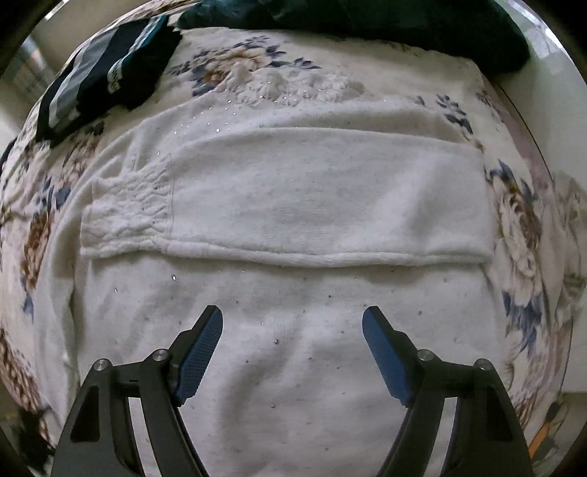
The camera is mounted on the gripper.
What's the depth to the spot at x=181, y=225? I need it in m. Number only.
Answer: 0.176
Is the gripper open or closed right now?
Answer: The gripper is open.
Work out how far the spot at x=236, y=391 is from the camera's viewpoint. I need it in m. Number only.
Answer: 0.156
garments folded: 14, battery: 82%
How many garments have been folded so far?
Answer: 14 garments have been folded so far.
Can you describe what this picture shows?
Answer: Two black gripper arms reach over pale fabric, with a folded piece on top, spread on a floral-patterned cover with dark cloth along the far edge.
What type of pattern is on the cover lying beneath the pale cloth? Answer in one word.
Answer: Floral
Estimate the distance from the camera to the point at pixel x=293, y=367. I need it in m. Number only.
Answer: 0.162
